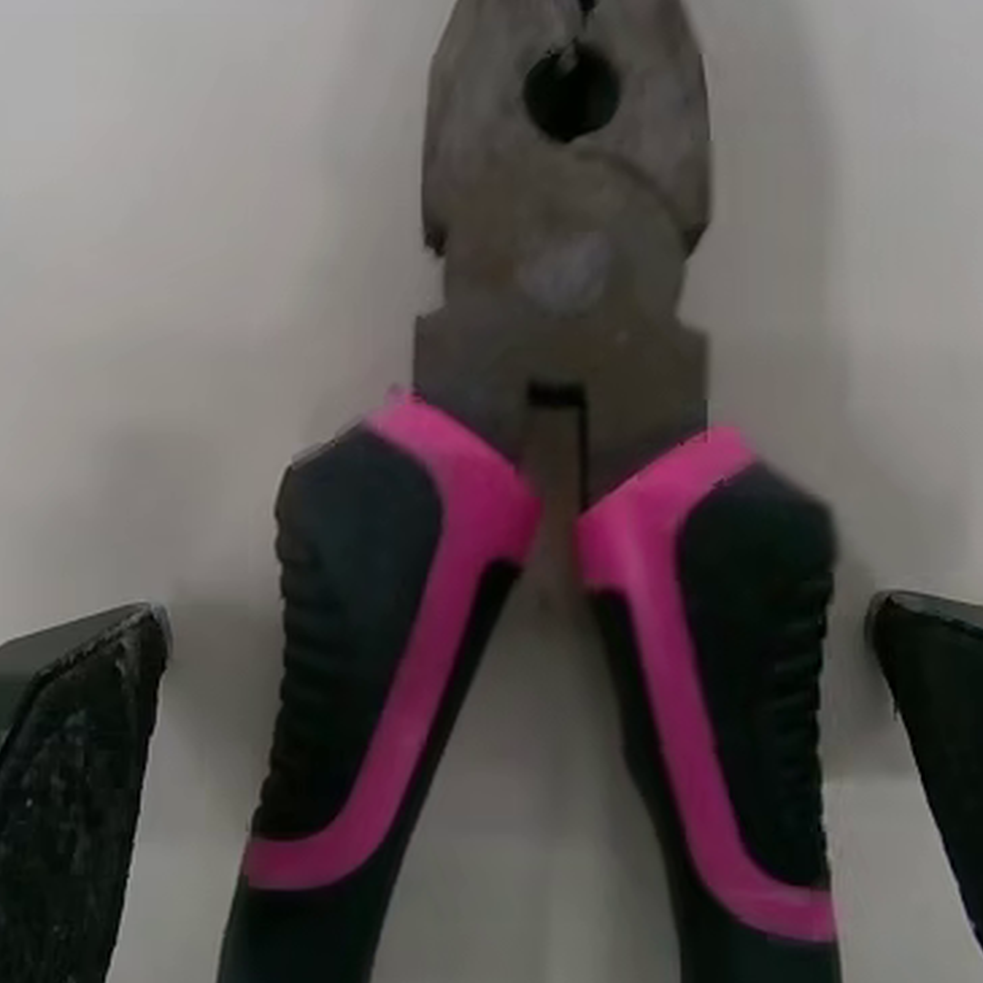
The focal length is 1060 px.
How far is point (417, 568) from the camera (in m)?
0.090
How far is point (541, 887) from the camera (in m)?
0.107
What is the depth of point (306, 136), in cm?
11.1
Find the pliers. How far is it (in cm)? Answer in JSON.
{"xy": [568, 109], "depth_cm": 9.8}
